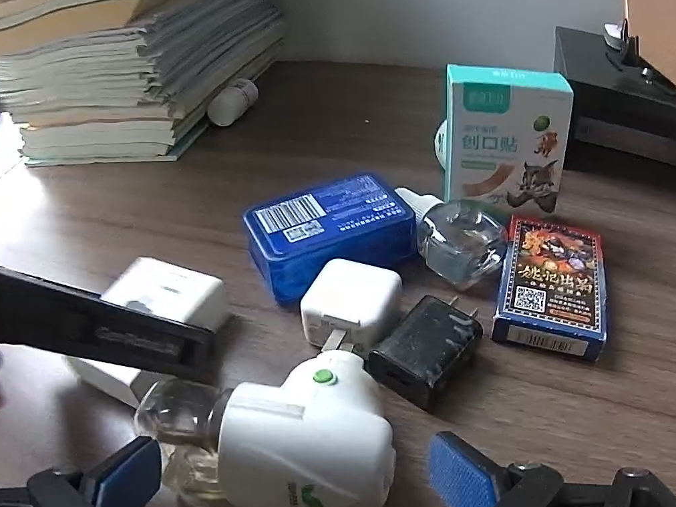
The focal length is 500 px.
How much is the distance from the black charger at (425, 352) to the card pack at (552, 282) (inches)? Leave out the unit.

3.4

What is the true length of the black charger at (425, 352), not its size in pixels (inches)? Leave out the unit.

1.9

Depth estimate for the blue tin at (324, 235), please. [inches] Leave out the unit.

10.1

